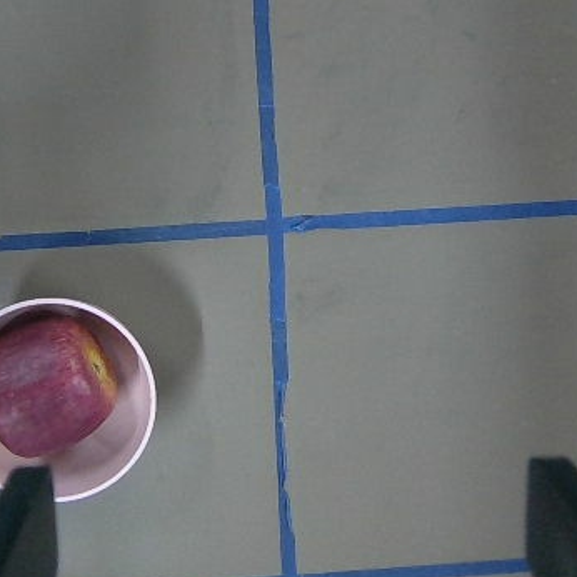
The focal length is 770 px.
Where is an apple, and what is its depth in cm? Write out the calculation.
Position in the image: (45, 382)
Edges: (9, 327), (78, 441)
Apparent span = sqrt((78 - 9)**2 + (441 - 327)**2) = 133 px
Physical span ~ 7.7 cm
Distance = focal length * physical span / apparent span = 770 * 7.7 / 133 = 44.6 cm
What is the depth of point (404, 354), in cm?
50.0
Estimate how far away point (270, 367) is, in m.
0.499
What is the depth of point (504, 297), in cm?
49.9
